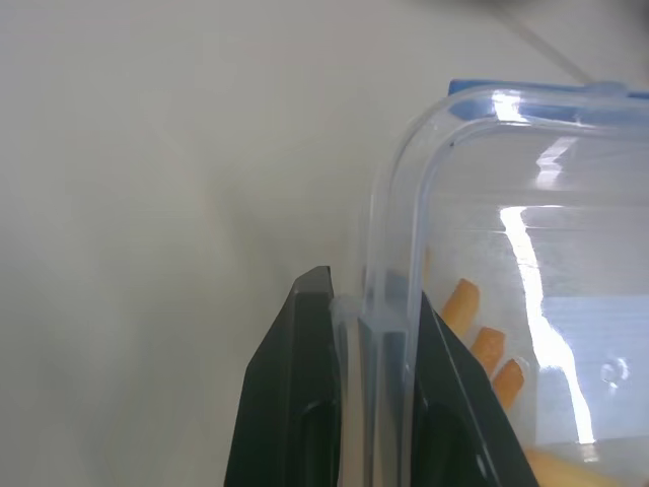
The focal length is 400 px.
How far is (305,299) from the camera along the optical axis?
0.251 feet

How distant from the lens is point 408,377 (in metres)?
0.067

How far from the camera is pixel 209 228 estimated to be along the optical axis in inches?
6.86

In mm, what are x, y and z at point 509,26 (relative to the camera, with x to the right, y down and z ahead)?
(119, -140, 253)

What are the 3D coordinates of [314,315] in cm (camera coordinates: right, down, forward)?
(-0.2, 1.3, 7.2)

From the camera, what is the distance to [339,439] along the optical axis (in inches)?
2.42

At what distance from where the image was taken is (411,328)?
73mm

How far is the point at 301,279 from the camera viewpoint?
84 millimetres

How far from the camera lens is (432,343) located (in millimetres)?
70

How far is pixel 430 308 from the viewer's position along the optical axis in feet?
0.252

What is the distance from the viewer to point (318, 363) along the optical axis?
64 mm

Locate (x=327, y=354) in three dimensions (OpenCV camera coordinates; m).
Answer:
(0.000, 0.018, 0.064)
